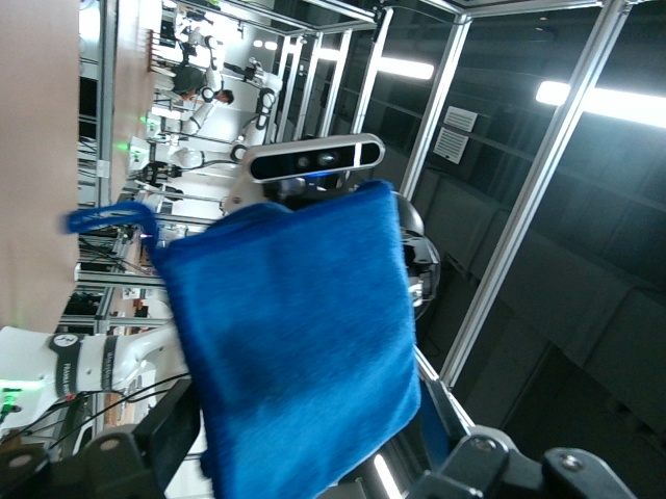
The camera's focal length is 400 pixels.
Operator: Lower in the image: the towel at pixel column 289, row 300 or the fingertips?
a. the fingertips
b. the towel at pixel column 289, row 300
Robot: a
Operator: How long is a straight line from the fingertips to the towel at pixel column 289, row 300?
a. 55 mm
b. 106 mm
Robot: a
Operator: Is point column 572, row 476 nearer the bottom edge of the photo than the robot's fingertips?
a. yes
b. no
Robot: a
